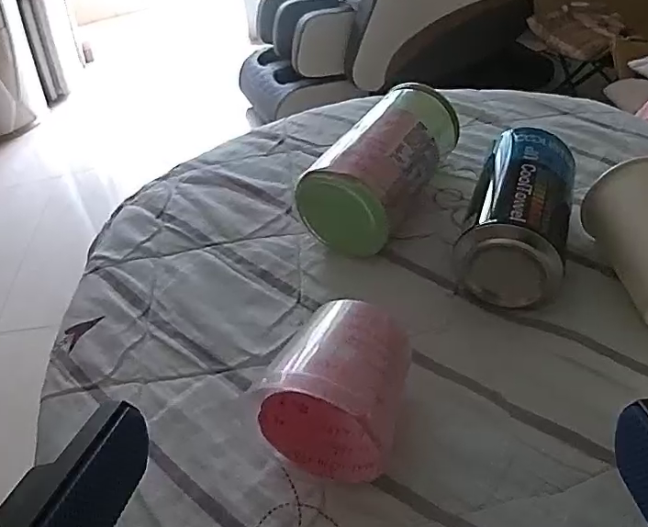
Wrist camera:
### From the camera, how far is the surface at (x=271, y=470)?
25.5 centimetres

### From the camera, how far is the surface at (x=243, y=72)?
205.8 centimetres

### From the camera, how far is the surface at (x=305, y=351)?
23.7 centimetres

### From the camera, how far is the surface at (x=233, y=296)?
34.5 centimetres

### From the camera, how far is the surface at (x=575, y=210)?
37.4 centimetres

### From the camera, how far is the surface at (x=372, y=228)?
33.8 centimetres

